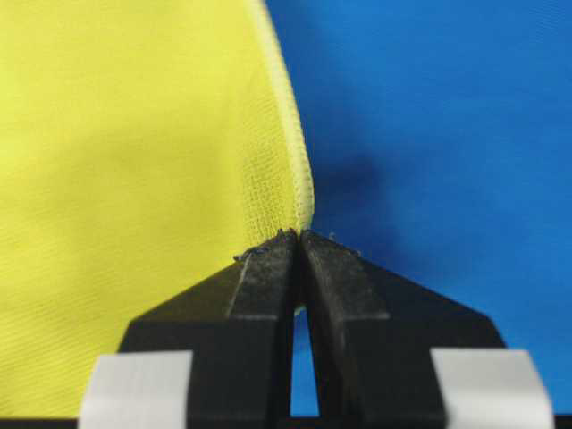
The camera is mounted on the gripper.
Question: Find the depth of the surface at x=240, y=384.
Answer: approximately 7.7 cm

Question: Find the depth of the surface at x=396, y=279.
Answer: approximately 11.0 cm

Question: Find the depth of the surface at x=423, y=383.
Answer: approximately 7.8 cm

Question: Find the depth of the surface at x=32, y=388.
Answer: approximately 18.7 cm

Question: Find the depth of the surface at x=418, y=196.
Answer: approximately 21.5 cm

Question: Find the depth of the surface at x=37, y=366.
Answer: approximately 18.8 cm

